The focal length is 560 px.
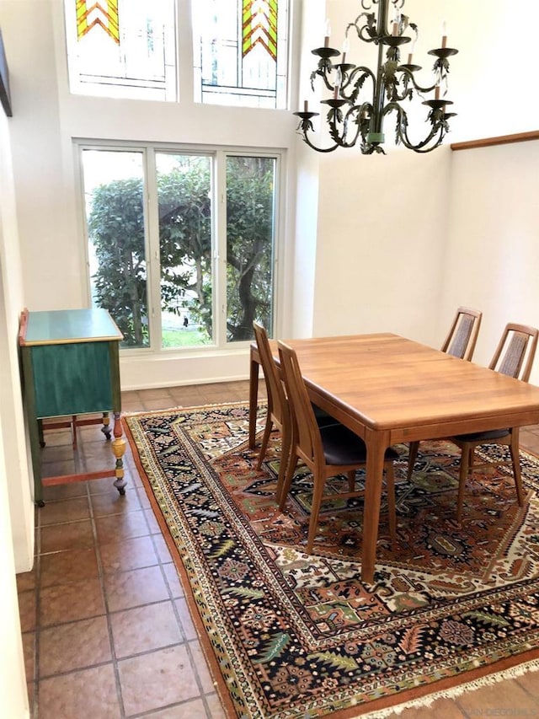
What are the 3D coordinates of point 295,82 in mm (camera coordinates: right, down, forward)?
(214, -2305, 4652)

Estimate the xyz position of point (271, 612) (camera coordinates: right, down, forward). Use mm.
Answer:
(8, 967, 2141)

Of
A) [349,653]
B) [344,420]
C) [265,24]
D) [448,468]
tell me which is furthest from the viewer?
[265,24]

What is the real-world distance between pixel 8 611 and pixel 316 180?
389cm

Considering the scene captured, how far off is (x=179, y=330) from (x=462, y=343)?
8.14 ft

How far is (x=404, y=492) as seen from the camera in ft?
10.0

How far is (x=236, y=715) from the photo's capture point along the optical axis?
170cm

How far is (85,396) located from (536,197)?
11.5 ft

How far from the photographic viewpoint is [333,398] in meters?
2.41

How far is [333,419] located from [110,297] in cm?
248

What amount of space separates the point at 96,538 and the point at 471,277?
376 centimetres

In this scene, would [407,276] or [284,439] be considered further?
[407,276]

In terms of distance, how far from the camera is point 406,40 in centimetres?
238

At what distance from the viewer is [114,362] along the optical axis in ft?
9.21

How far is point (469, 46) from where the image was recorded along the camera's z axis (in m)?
4.71

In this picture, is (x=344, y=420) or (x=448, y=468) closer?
(x=344, y=420)

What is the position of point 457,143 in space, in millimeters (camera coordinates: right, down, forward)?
(1624, -1860, 4824)

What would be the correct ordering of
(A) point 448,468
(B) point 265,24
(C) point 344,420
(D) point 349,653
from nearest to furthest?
(D) point 349,653
(C) point 344,420
(A) point 448,468
(B) point 265,24

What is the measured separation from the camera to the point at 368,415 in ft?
7.14

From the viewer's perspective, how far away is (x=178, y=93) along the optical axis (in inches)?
171

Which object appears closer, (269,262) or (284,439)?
(284,439)

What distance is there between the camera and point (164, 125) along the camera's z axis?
4352mm

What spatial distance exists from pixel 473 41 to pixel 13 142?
12.4 feet
